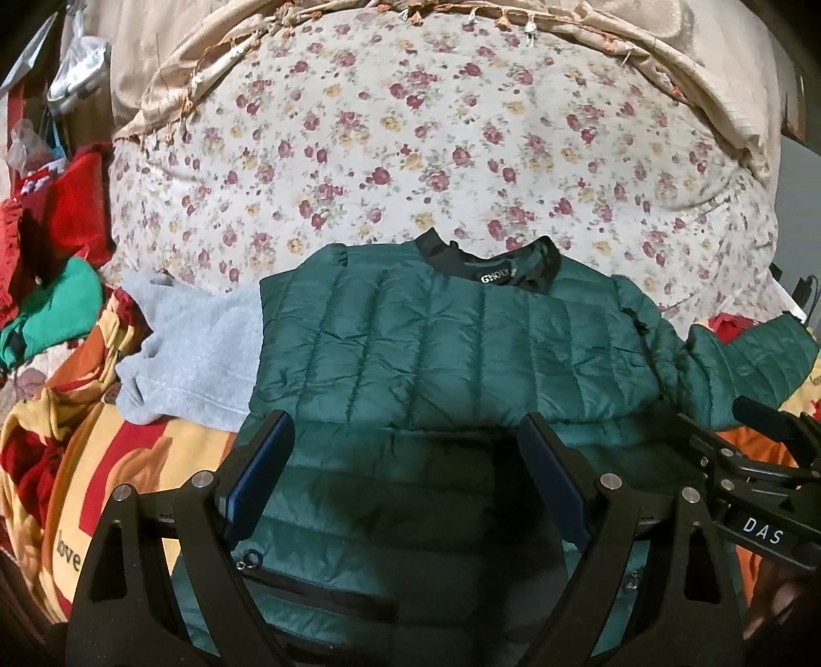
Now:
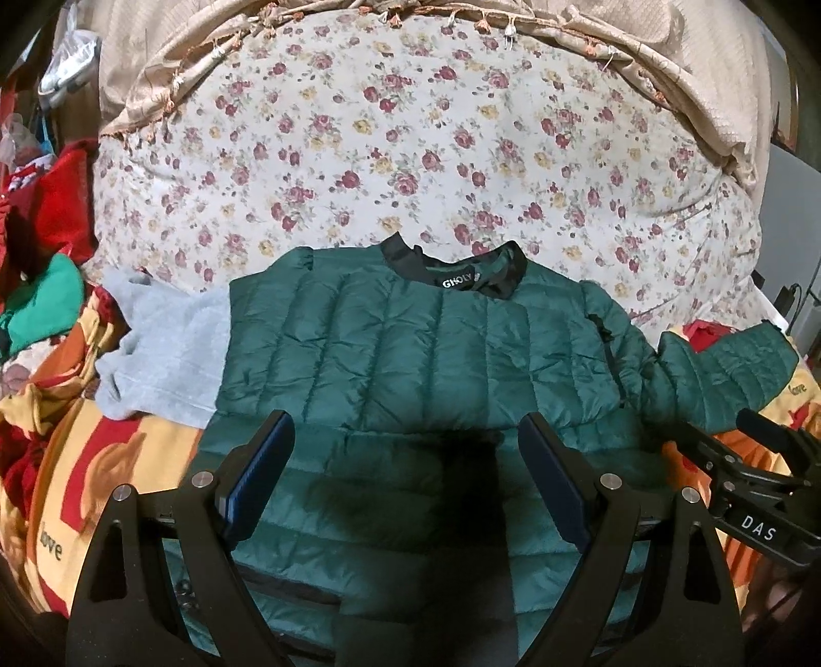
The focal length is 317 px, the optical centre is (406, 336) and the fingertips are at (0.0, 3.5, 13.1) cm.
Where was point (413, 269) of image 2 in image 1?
[451, 264]
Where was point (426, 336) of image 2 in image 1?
[471, 331]
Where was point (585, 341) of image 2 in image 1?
[622, 335]
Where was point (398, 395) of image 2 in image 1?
[447, 392]
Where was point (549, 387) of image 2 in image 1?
[592, 381]
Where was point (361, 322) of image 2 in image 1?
[404, 318]
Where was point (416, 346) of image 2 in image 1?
[462, 341]
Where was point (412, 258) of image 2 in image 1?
[449, 254]
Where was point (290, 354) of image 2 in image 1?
[330, 352]
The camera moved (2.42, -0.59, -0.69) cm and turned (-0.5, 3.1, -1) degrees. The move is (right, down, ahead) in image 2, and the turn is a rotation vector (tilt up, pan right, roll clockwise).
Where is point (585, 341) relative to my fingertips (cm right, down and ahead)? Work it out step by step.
Same point in image 1: (622, 335)
Lens distortion: too large to triangulate
Estimated depth ≈ 30.1 cm
Right of the camera ≈ 19.1 cm
Down from the camera ≈ 0.6 cm
Offset = (right, down, depth) - fingertips = (19.1, 0.6, 30.1) - (0.0, 3.5, 13.1) = (19.1, -2.9, 17.0) cm
Would the fingertips close on that exact spot? no
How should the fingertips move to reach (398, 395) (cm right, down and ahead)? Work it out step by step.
Same point in image 1: (447, 392)
Lens distortion: small
Corrected for the turn = (447, 392) rotated by (0.5, -3.1, 1) degrees = (429, 389)
Parallax in x = 429 - 398 = 31 px
Pixels from centre = 429 - 406 = 23 px
Depth = (focal length × move right - pixels from centre × move ahead) / parallax = (317 × 2.42 - 23 × (-0.69)) / 31 = (767.14 - (-15.87)) / 31 = 783.01 / 31 = 25.3 cm
Right of the camera = (x - centre x) × depth / focal length = (398 - 406) × 25.3 / 317 = -0.6 cm
Down from the camera = (y - centre y) × depth / focal length = (395 - 336) × 25.3 / 317 = 4.7 cm
Offset = (right, down, depth) - fingertips = (-0.6, 4.7, 25.3) - (0.0, 3.5, 13.1) = (-0.6, 1.2, 12.2) cm
Would the fingertips close on that exact spot? no
